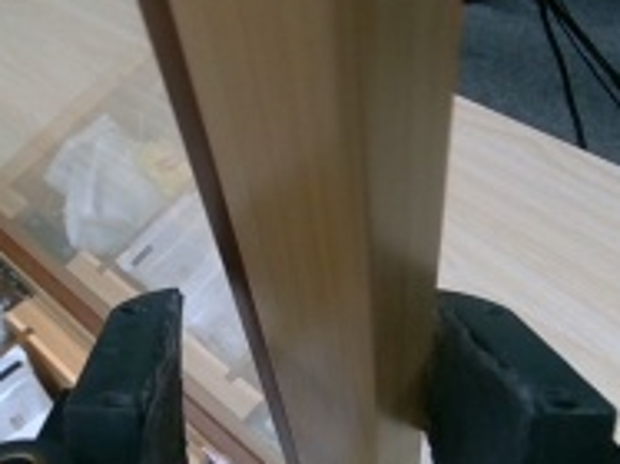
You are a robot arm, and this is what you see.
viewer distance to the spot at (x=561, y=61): 156.4 cm.
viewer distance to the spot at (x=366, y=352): 7.8 cm.
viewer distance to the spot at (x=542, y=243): 37.6 cm.
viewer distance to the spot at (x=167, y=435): 7.9 cm.
